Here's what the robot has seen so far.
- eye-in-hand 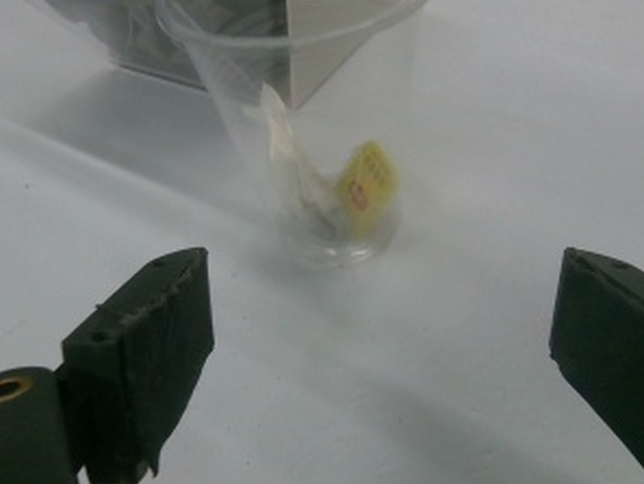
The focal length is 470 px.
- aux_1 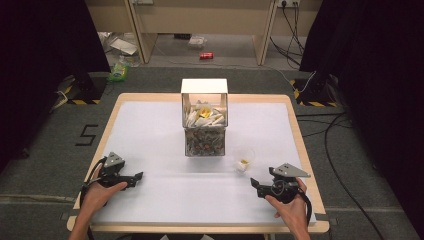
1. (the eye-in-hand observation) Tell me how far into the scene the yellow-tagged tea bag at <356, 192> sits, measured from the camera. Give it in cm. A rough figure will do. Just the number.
18
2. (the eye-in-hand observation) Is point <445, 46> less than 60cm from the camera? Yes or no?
Yes
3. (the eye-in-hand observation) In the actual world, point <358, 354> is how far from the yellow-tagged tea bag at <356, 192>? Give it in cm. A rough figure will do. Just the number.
6
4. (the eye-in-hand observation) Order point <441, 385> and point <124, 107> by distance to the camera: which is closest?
point <441, 385>
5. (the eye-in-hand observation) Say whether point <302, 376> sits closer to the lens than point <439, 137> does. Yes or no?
Yes
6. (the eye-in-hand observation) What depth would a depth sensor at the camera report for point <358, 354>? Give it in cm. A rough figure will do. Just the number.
15
